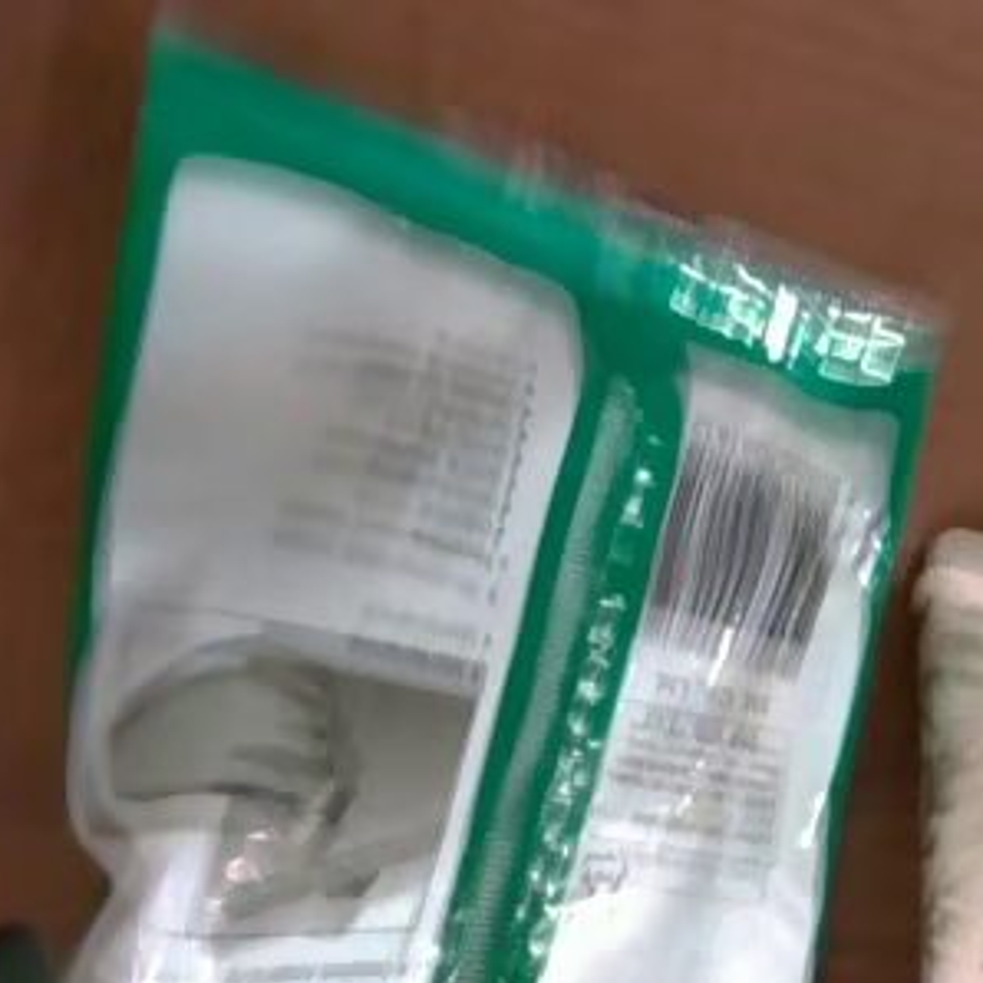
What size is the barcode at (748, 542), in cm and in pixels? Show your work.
Physical size: about 3.7 cm
Edge pixels: (721, 653), (772, 451)
Size in the image = sqrt((772 - 721)^2 + (653 - 451)^2) = 208 px
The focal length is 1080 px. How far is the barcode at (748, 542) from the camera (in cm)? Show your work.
Distance = focal length * physical size / size in the image = 1080 * 3.7 / 208 = 19.2 cm
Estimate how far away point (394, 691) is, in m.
0.153
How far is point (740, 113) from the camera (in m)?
0.202
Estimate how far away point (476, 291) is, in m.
0.162
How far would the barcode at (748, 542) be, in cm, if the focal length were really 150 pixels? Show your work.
Distance = focal length * physical size / size in the image = 150 * 3.7 / 208 = 2.7 cm
